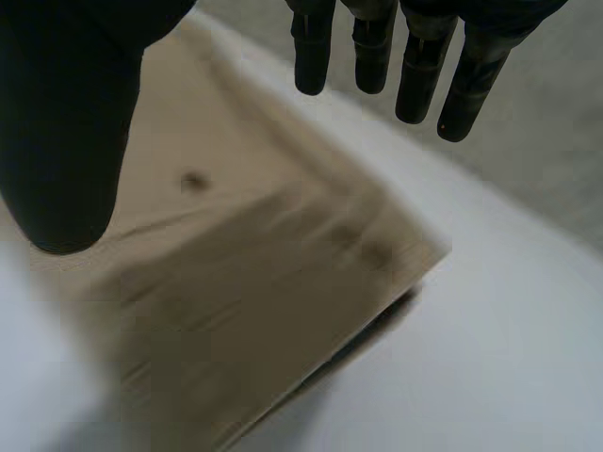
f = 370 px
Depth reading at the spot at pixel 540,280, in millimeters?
465 millimetres

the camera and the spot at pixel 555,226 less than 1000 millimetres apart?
Yes

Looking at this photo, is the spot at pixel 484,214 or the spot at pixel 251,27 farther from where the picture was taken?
The spot at pixel 251,27

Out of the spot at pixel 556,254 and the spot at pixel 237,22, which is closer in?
The spot at pixel 556,254

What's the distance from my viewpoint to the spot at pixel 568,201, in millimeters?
586 millimetres

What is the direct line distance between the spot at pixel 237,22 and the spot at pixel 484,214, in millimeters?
588 millimetres

